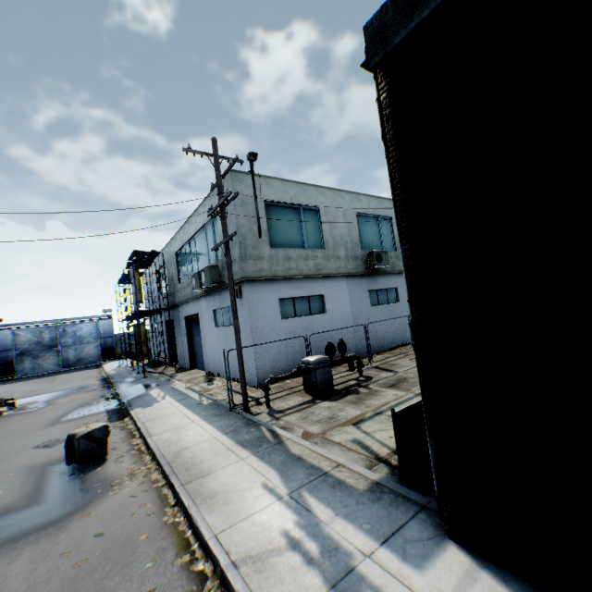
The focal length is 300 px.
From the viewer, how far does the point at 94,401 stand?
16.0 metres

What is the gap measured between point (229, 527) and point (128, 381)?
18768 mm

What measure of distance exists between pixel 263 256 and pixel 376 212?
367 inches

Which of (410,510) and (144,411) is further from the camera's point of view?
(144,411)

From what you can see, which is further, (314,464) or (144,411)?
(144,411)

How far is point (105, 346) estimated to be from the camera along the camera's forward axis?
39.1 m

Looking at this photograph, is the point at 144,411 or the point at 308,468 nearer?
the point at 308,468

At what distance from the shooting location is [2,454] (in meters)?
9.79

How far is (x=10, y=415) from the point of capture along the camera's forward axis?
50.3ft

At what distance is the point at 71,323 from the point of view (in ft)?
123

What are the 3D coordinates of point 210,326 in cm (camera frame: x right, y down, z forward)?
(-508, 184, 1756)

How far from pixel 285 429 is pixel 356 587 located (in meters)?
4.98

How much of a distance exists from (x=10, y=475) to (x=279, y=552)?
342 inches

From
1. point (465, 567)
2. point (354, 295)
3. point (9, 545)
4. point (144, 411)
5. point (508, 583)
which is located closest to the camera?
point (508, 583)

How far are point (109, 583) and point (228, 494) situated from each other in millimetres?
1956

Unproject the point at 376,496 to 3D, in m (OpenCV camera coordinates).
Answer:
(1.33, 3.34, 4.93)

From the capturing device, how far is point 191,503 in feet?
17.7

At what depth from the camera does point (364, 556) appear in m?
3.79

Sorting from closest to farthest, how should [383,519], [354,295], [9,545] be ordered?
1. [383,519]
2. [9,545]
3. [354,295]

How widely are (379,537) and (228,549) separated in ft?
7.00

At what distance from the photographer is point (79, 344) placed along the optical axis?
37562 mm

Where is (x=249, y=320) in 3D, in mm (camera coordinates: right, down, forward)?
(-2105, 1104, 13336)

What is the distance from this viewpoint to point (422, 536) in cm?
398
